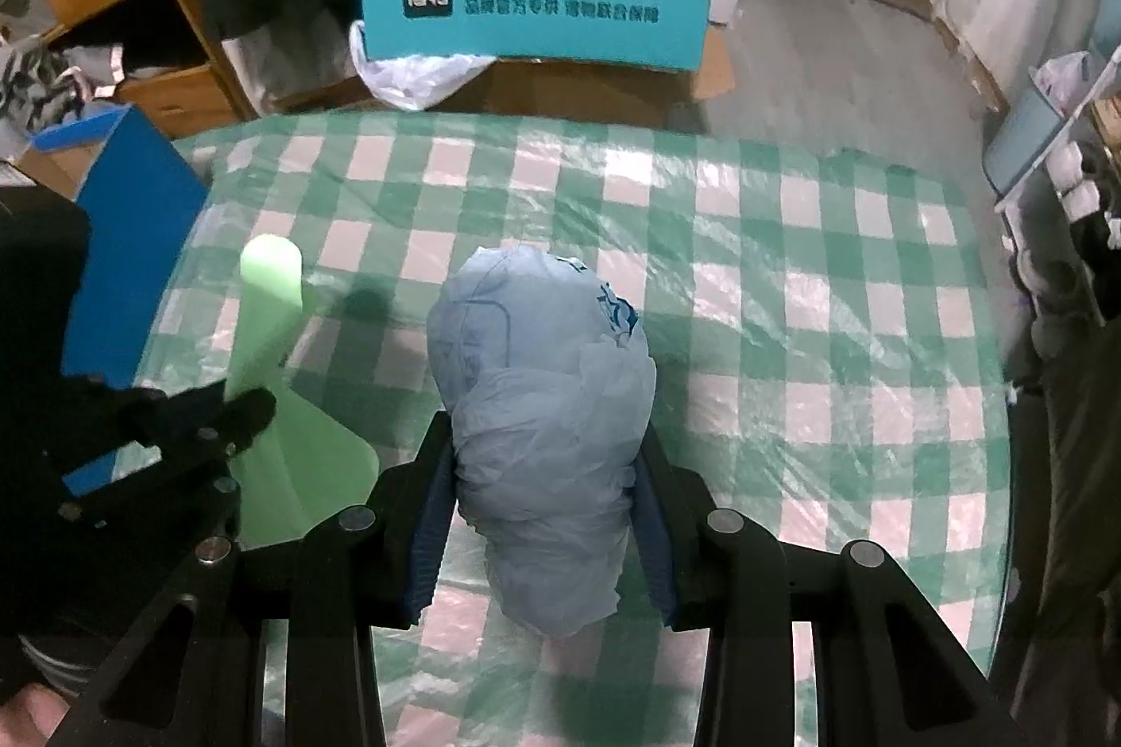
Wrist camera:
The blue bag at pixel (546,395) has a depth from the camera of 3.9 inches.
The blue bag at pixel (546,395) has a width of 1.7 inches.
